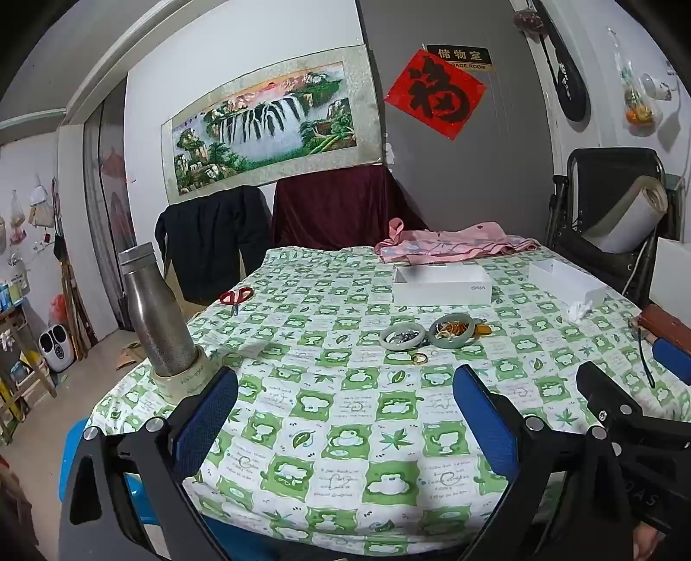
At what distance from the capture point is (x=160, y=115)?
100.7 cm

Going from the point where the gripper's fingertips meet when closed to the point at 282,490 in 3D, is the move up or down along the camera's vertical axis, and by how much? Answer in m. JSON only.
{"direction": "down", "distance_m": 0.137}

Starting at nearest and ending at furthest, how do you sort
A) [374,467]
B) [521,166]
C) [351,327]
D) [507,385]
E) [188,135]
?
[374,467]
[507,385]
[351,327]
[521,166]
[188,135]

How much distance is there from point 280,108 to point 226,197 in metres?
0.459

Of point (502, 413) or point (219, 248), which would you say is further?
point (219, 248)

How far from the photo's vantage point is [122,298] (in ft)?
6.224

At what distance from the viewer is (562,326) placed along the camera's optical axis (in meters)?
0.328

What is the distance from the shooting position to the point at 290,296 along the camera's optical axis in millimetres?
592

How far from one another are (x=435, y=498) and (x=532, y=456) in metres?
0.160

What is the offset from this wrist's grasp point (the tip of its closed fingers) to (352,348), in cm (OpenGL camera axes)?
(0.8, -4.4, -24.9)

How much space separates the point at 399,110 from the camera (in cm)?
88.0

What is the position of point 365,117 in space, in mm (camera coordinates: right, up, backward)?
(72, 700, -887)

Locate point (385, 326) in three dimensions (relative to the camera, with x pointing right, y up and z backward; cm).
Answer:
(6.1, -5.3, -42.4)

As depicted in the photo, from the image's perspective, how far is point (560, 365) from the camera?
0.835 ft

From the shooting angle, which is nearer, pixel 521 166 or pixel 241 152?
pixel 521 166

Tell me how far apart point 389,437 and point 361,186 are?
796mm

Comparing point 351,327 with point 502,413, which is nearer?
point 502,413

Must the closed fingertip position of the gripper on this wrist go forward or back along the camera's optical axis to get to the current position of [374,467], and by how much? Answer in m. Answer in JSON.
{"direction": "forward", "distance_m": 0.066}

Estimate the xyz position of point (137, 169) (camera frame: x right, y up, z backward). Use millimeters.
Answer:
(-1356, 806, -1174)

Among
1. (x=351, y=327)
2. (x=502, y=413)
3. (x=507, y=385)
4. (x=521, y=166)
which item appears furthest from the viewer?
(x=521, y=166)

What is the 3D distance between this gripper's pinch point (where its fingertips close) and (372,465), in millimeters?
136

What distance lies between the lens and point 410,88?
826mm

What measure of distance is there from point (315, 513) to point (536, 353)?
1.079 feet

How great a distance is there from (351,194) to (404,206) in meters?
0.253

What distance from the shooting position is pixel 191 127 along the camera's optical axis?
1.010 metres

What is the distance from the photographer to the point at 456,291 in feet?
1.456

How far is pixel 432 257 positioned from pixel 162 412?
0.679 m
